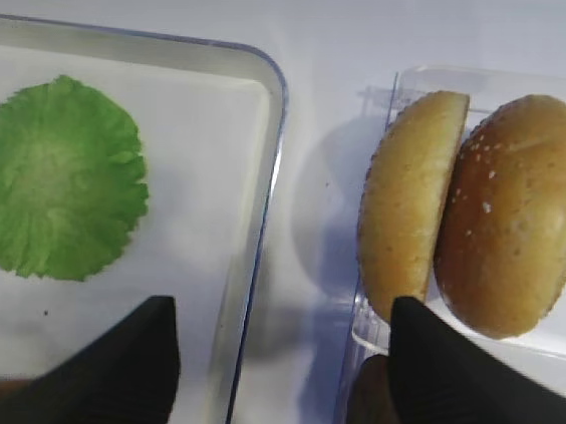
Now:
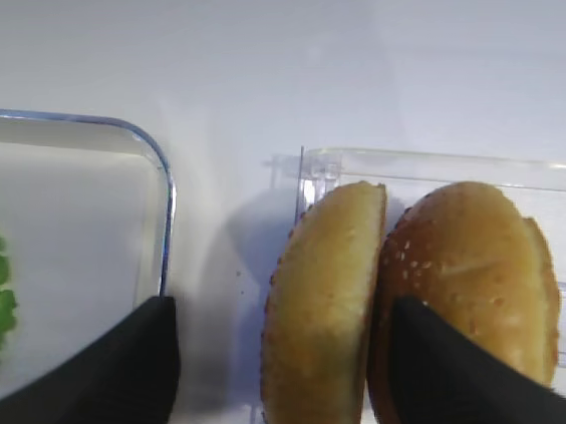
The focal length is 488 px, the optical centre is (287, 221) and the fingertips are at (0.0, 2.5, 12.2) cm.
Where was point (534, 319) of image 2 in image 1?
out of view
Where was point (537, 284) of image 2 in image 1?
out of view
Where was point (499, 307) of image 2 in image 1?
[551, 168]
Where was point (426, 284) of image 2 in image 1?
[495, 159]
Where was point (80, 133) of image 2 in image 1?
[216, 58]
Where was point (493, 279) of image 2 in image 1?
[549, 150]
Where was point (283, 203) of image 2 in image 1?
[371, 128]
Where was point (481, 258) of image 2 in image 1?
[540, 137]
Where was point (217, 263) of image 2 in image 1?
[309, 175]
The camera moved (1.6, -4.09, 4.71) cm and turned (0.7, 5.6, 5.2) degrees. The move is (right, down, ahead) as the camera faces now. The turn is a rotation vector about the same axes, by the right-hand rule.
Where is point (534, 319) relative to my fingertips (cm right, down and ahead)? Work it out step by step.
Match in image 1: out of view, so can't triangulate
Depth ≈ 11.2 cm
Right of the camera = (x - centre x) * depth / focal length = (534 - 287) * 11.2 / 488 = 5.7 cm
Down from the camera = (y - centre y) * depth / focal length = (319 - 221) * 11.2 / 488 = 2.2 cm
From the fingertips = (right, down, depth) - fingertips = (5.7, 2.2, 11.2) - (0.0, 2.5, 12.2) = (5.7, -0.3, -1.0) cm
If I closed now, would that point be between the fingertips? no
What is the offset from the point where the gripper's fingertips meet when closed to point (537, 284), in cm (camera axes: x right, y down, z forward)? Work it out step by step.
Match in image 1: out of view, so can't triangulate
Depth ≈ 11.5 cm
Right of the camera = (x - centre x) * depth / focal length = (537 - 287) * 11.5 / 488 = 5.9 cm
Down from the camera = (y - centre y) * depth / focal length = (284 - 221) * 11.5 / 488 = 1.5 cm
From the fingertips = (right, down, depth) - fingertips = (5.9, 1.5, 11.5) - (0.0, 2.5, 12.2) = (5.9, -1.0, -0.7) cm
If I closed now, would that point be between the fingertips? no
